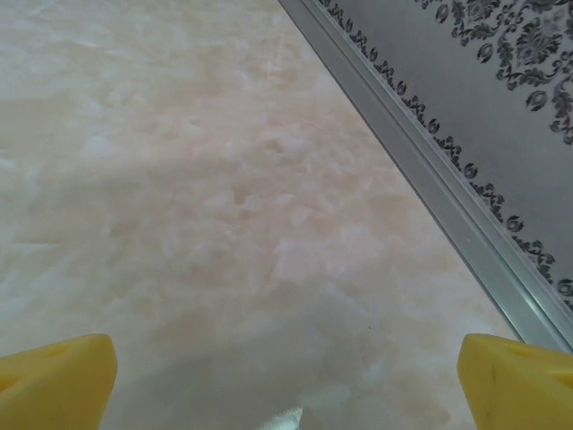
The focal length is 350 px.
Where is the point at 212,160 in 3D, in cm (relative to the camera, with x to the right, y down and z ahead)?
(-4.7, -3.7, 22.6)

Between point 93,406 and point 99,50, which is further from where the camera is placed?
point 99,50

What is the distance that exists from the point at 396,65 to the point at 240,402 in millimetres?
357

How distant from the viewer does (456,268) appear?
222 mm

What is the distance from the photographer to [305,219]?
217 millimetres

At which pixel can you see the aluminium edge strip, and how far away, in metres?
(431, 180), 0.267 metres

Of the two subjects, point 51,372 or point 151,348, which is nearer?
point 51,372

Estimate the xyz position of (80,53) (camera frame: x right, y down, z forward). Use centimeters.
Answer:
(-14.9, -11.9, 25.1)

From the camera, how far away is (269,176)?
229mm

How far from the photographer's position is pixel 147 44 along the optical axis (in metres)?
0.27

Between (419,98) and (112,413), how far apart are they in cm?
35.7

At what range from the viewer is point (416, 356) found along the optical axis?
0.18m

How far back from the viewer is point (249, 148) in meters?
0.24

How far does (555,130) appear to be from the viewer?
0.27 meters

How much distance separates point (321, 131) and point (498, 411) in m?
0.22

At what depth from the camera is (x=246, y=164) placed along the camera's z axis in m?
0.23

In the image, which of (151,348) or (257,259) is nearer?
(151,348)

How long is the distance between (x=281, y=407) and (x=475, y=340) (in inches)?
4.02
